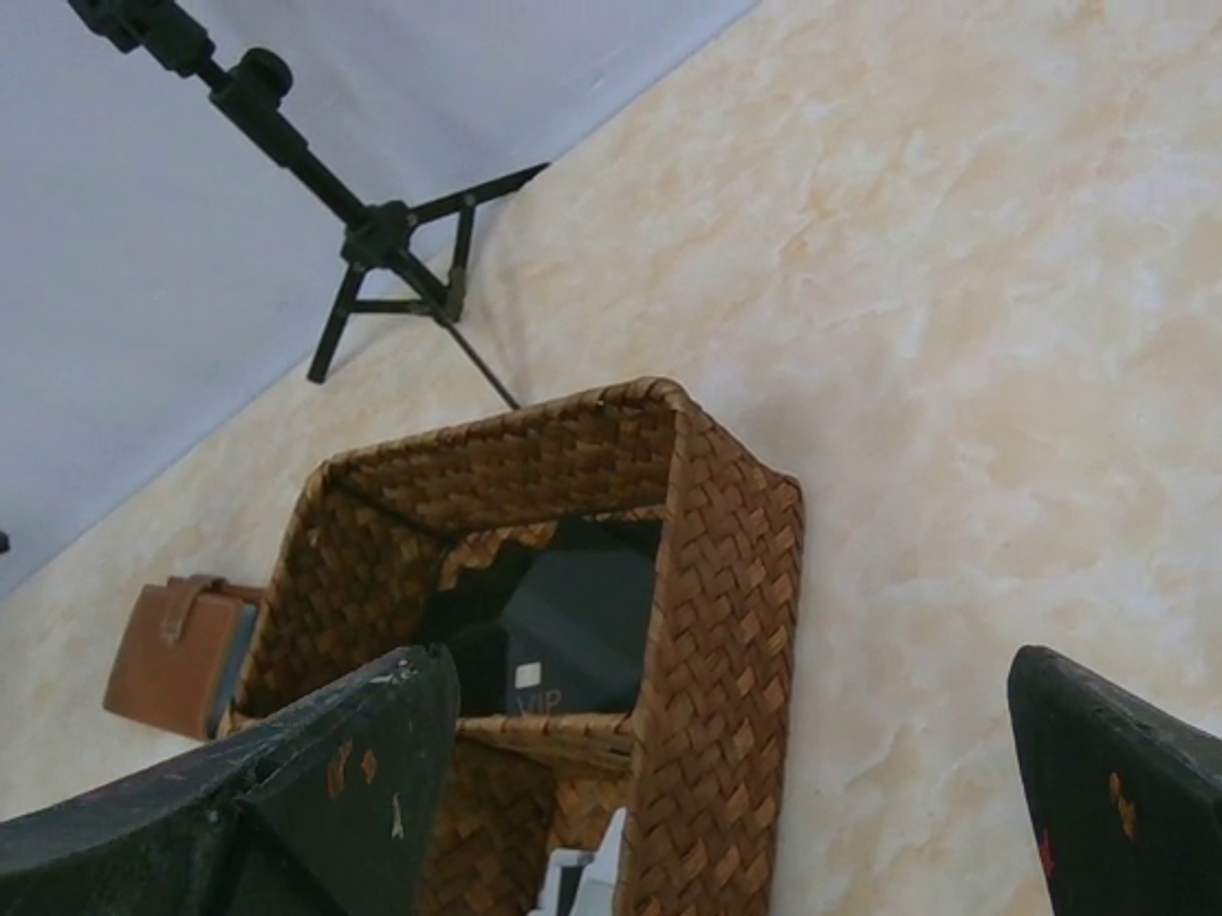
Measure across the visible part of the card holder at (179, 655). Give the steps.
True size ≈ 7.9 cm
Edge pixels: (161, 727), (207, 575)
Size in pixels = √((207 - 161)² + (727 - 575)²) = 159 px
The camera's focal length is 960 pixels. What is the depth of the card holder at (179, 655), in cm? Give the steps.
Depth = focal length × true size / size in pixels = 960 × 7.9 / 159 = 47.7 cm
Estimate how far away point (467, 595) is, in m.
0.41
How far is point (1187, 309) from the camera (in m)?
0.31
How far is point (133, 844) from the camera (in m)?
0.07
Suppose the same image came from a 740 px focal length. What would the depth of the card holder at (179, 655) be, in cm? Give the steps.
Depth = focal length × true size / size in pixels = 740 × 7.9 / 159 = 36.8 cm
